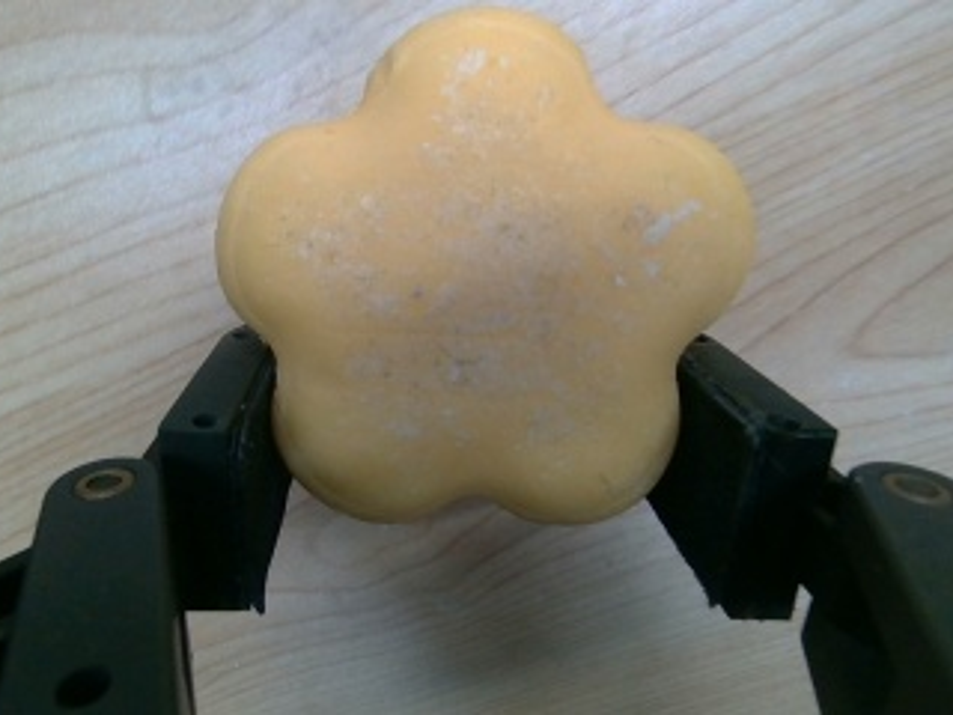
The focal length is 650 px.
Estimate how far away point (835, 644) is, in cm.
6.7
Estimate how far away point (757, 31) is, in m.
0.11
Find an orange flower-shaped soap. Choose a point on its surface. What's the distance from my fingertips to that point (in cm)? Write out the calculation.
Where the fingertips would meet: pixel (454, 394), depth ~ 11.2 cm
Orange flower-shaped soap: pixel (486, 239), depth ~ 7.2 cm
Forward = object depth - fingertip depth = 7.2 - 11.2 = -4.0 cm
Right of the fingertips ~ 0.0 cm
Down from the fingertips ~ -2.0 cm
Total distance = sqrt(forward**2 + right**2 + down**2) = sqrt((-4.0)**2 + 0.0**2 + (-2.0)**2) = 4.5 cm
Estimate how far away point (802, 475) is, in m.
0.07
